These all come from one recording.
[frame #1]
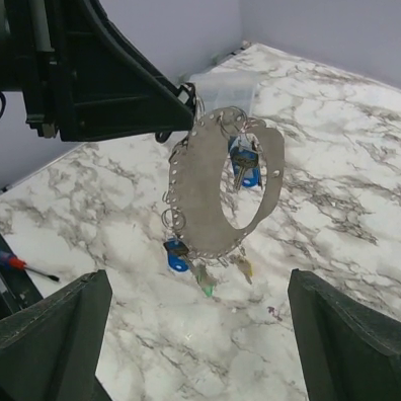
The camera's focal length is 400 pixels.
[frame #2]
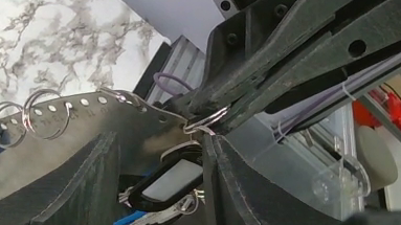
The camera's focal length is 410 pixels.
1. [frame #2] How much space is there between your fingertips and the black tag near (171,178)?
approximately 3 centimeters
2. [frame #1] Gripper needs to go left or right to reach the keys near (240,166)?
right
